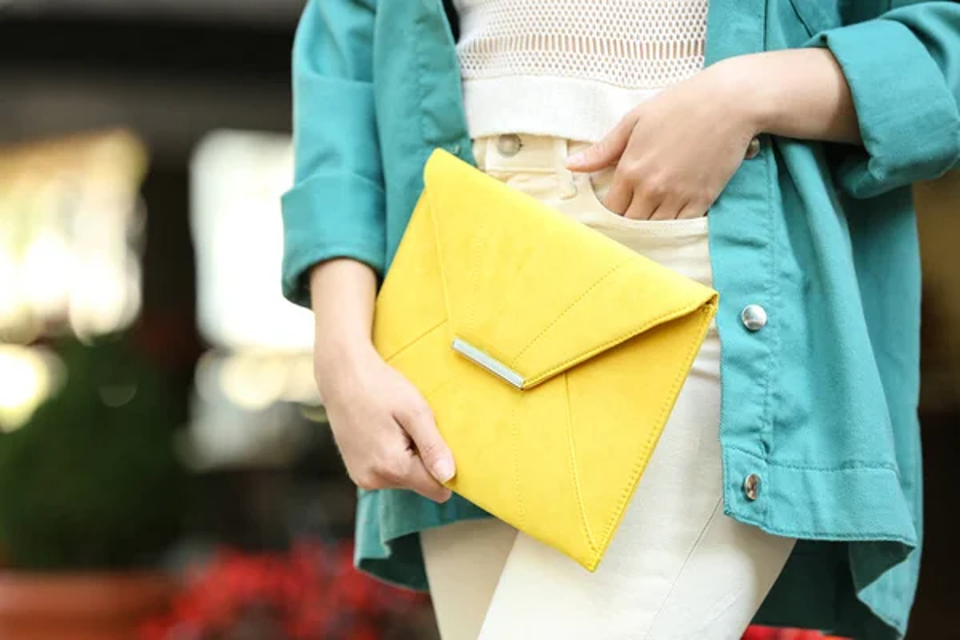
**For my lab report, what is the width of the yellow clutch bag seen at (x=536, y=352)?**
0.23 meters

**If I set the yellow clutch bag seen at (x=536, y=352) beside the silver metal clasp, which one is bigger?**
the yellow clutch bag

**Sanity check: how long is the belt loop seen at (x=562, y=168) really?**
0.05 meters

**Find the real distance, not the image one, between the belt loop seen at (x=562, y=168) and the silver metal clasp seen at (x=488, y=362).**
0.19 meters

